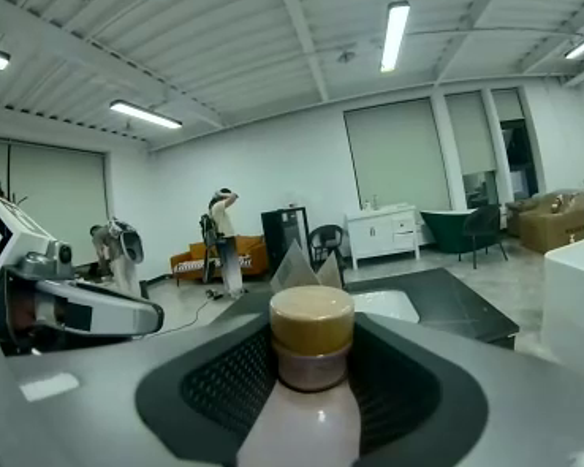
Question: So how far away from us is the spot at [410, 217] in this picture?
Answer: 3.07 m

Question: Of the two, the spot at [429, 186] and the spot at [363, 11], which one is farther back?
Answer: the spot at [429, 186]

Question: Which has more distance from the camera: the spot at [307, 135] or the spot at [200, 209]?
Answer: the spot at [200, 209]

